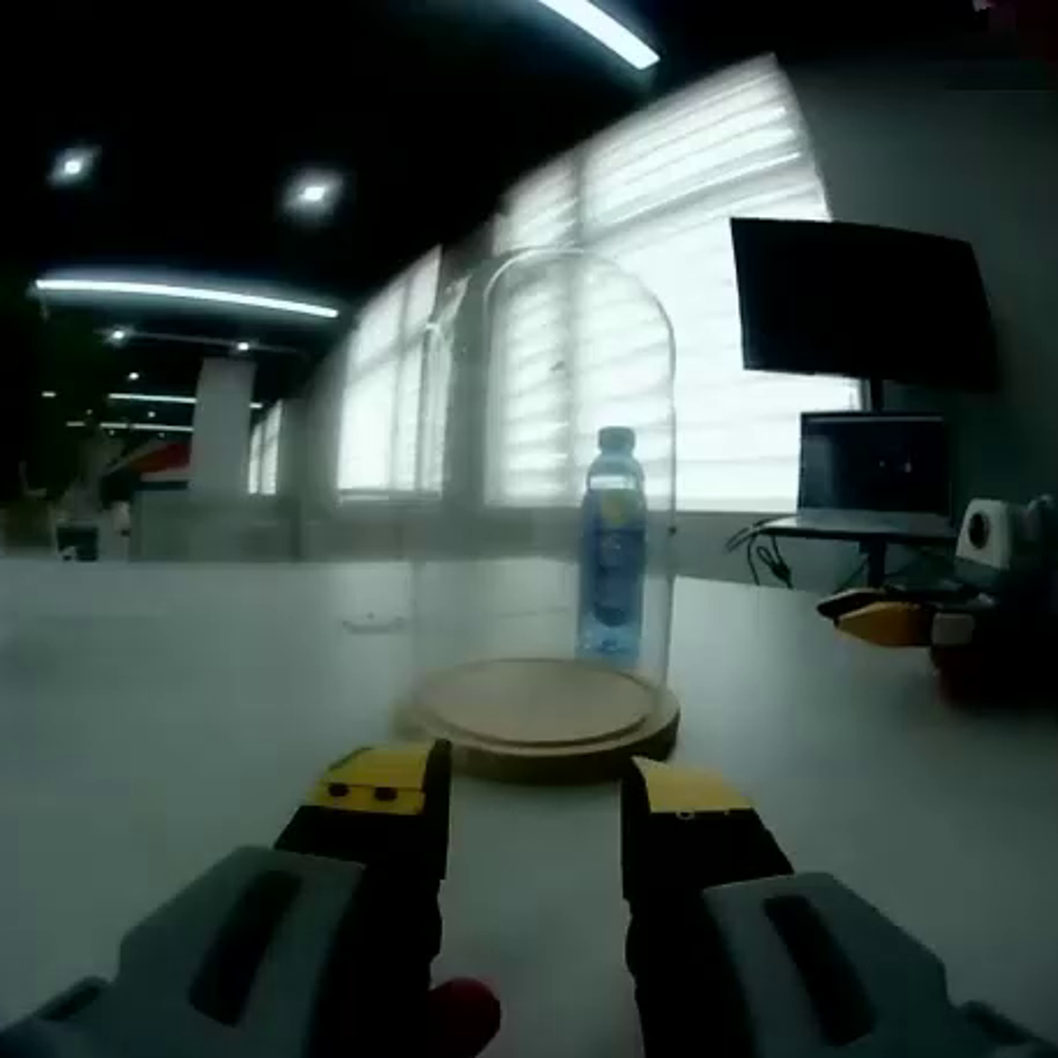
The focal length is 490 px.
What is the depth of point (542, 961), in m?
0.102
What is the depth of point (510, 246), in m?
2.423
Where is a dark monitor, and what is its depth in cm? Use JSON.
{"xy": [839, 299], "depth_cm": 82.5}
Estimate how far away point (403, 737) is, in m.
0.254
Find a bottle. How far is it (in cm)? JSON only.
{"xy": [612, 561], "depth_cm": 26.0}
